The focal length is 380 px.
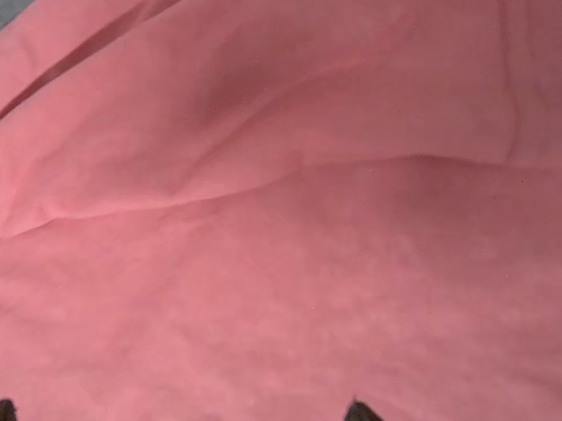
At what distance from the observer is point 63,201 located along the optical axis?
17.1cm

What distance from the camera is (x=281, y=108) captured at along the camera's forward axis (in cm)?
16.1

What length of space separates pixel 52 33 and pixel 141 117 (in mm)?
70

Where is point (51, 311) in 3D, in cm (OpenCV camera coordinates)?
(-12.3, 5.2, 18.4)

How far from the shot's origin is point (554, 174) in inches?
5.73

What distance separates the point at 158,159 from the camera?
0.552ft

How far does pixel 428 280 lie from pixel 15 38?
21.7cm

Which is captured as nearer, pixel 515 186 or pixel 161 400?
pixel 515 186

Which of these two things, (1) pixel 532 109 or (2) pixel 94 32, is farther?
(2) pixel 94 32

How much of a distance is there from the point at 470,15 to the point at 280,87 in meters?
0.065

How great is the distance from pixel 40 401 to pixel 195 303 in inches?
4.39

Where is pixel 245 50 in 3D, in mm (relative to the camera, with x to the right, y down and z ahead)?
(-17, -64, 163)

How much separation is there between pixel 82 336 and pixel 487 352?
171 mm

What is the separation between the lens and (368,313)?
0.512ft

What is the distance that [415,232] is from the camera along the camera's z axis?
0.153 metres

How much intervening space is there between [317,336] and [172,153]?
0.094m

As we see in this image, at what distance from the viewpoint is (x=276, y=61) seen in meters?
0.161

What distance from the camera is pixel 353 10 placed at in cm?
15.5

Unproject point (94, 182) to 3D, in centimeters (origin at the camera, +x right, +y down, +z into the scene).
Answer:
(-9.0, -1.2, 16.9)

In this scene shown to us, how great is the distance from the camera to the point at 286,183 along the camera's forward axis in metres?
0.161

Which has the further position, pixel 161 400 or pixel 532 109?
pixel 161 400
